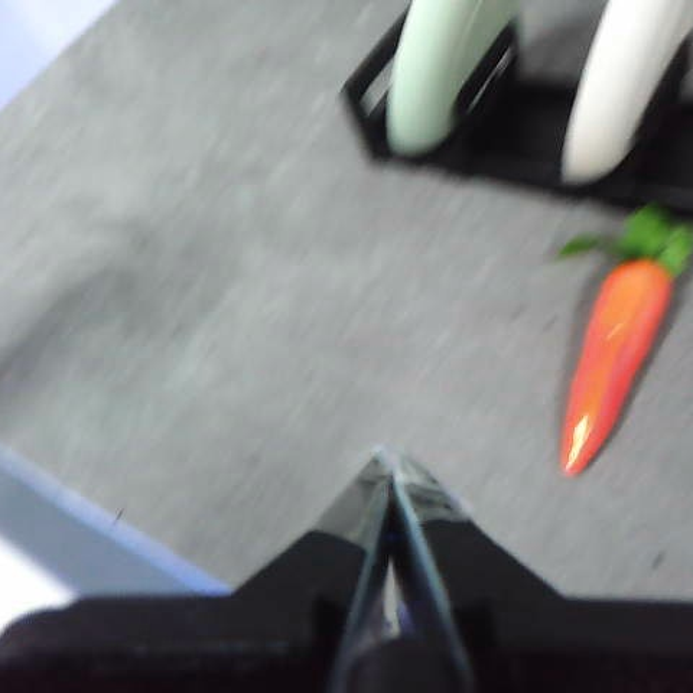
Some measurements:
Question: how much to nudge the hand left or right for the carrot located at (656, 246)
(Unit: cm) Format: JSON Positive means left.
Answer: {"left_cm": -16.9}

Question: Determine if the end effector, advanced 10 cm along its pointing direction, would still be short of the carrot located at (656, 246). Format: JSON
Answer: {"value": true}

